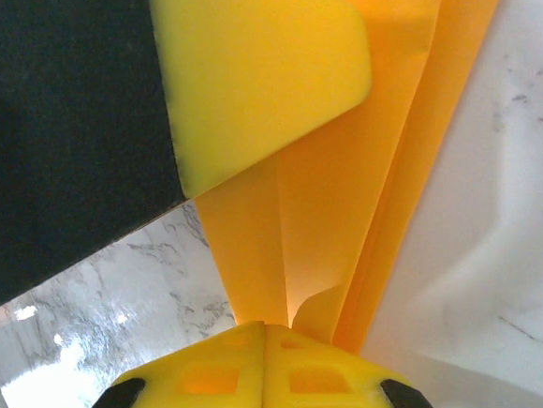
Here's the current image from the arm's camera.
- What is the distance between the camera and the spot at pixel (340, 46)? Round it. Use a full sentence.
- From the lens, the spot at pixel (340, 46) is about 6 cm away.
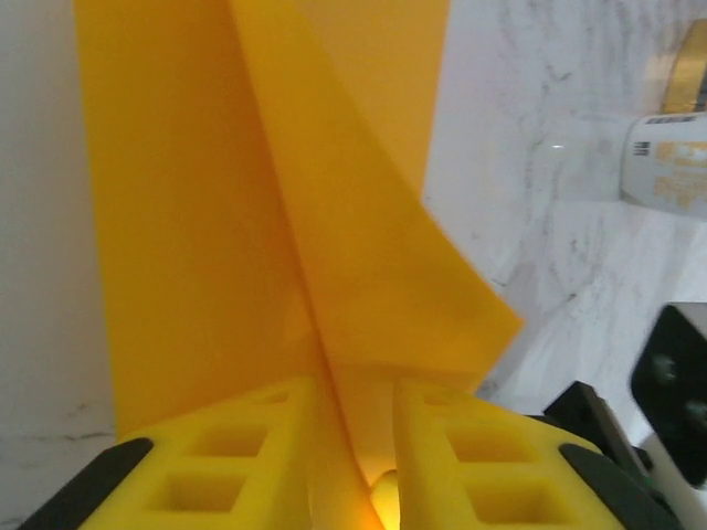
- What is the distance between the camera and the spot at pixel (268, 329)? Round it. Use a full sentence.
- From the lens, the spot at pixel (268, 329) is about 10 cm away.
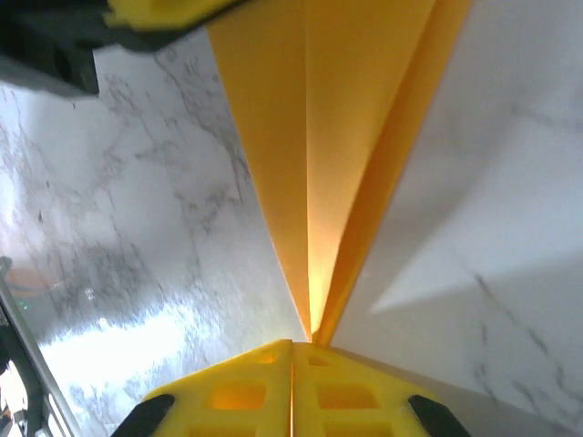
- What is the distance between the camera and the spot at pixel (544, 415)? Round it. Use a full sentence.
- From the lens, the spot at pixel (544, 415) is about 6 cm away.
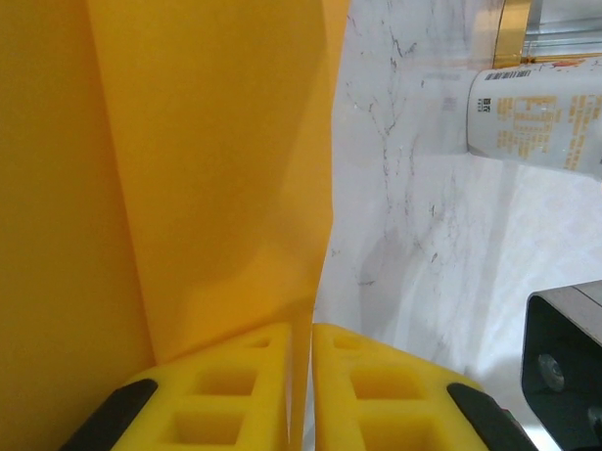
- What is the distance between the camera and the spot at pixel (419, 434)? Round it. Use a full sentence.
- From the lens, the spot at pixel (419, 434) is about 6 cm away.
